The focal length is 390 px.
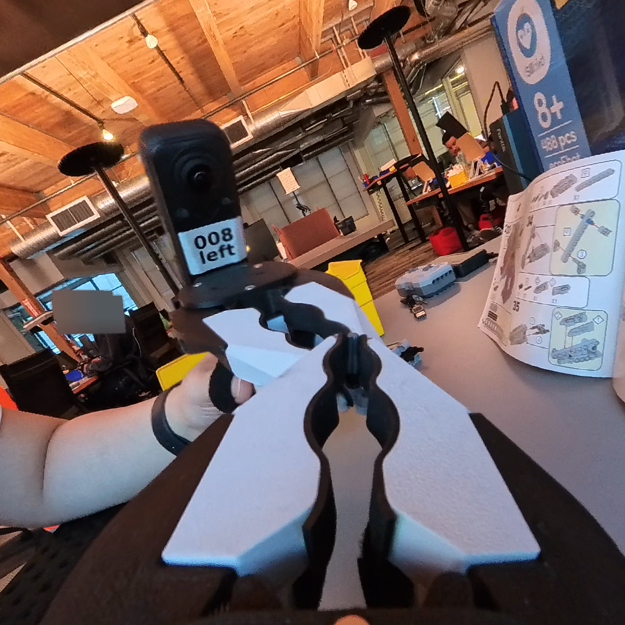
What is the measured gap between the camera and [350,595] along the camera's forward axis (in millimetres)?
163

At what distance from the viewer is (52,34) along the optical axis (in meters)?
2.715

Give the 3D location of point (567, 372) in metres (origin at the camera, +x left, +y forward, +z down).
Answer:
(-0.163, 0.226, 0.039)

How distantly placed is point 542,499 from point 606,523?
4.49 inches

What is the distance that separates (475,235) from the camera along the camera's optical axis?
3792mm

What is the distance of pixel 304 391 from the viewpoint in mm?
102

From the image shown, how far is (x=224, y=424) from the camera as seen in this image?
0.301 ft

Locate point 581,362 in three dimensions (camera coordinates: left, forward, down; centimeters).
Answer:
(-16.7, 22.0, 3.2)

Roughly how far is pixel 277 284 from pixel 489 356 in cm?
19.8

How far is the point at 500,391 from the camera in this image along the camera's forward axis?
0.258 metres

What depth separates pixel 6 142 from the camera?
189.72 inches

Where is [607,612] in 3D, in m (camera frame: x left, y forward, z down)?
(-0.043, 0.045, 0.044)

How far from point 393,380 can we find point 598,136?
21.6cm

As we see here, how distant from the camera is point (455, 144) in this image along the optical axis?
348.8 centimetres

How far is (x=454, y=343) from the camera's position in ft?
1.234
